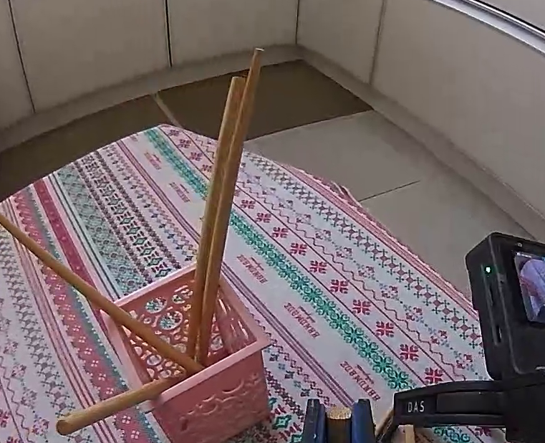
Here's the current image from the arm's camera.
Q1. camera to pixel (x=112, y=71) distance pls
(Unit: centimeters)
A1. approximately 111.7 centimeters

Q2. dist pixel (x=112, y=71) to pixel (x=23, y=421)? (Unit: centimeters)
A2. approximately 103.4 centimeters

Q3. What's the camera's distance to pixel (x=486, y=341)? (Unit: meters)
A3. approximately 0.176 meters

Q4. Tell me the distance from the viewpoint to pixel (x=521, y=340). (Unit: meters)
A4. approximately 0.156 meters

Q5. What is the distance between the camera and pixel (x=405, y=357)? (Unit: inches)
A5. approximately 12.7 inches

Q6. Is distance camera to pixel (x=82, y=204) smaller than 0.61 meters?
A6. yes

